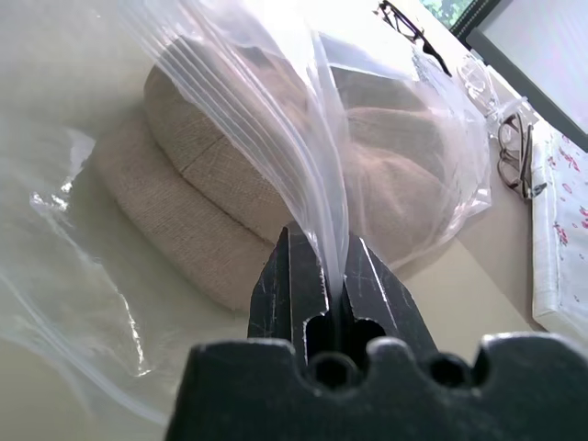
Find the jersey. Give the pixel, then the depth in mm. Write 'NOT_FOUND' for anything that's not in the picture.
NOT_FOUND
Estimate how far from the lens the spot at (89, 94) is. [mm] Reply in plain English.
From where the picture was taken, the spot at (89, 94) is about 180 mm away.
Find the depth of the soft beige fabric cap at (225, 179). [mm] Reply in plain English. Write 'NOT_FOUND' for anything that's not in the picture.
Relative to the camera, the soft beige fabric cap at (225, 179) sits at a depth of 142 mm.
What's the depth of the spot at (353, 285) in this frame? [mm] Reply in plain English.
The image puts the spot at (353, 285) at a depth of 71 mm.
